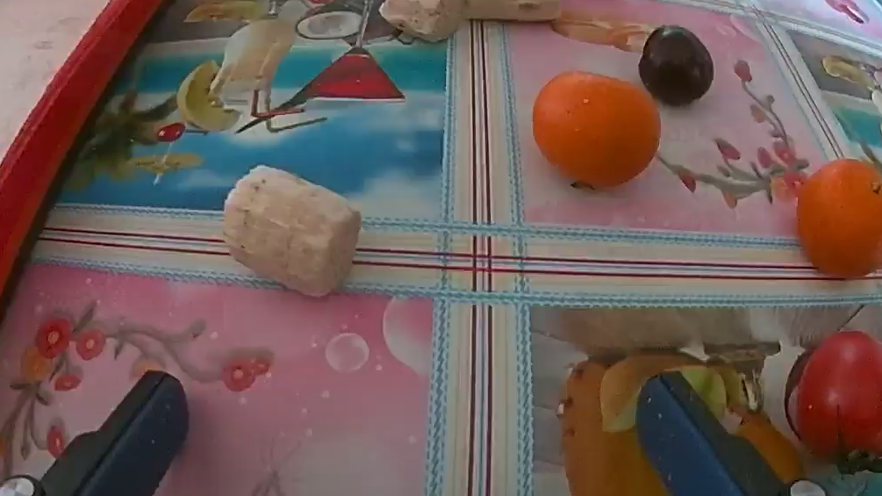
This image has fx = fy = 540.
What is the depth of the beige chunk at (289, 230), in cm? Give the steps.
Physical size ≈ 2.3 cm
Edge pixels: (269, 278), (310, 182)
Apparent size = √((310 − 269)² + (278 − 182)²) = 104 px
Depth = focal length × physical size / apparent size = 540 × 2.3 / 104 = 11.9 cm
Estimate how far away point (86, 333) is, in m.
0.119
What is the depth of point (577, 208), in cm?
14.2
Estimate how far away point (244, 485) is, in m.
0.100
